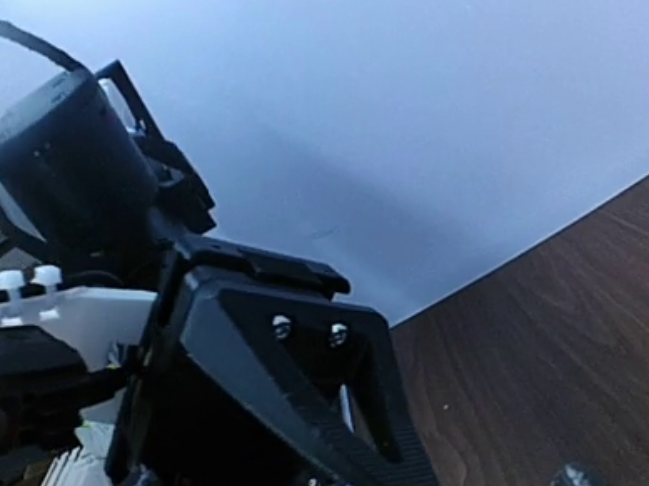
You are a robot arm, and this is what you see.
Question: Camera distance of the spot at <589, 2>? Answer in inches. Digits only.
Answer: 26.4

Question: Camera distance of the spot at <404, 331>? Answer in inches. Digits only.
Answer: 28.2

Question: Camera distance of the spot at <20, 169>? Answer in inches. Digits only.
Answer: 7.6

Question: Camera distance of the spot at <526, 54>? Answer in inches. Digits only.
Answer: 27.1

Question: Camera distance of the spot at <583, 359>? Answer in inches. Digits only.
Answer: 19.4

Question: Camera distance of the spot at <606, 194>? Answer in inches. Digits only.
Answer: 29.8

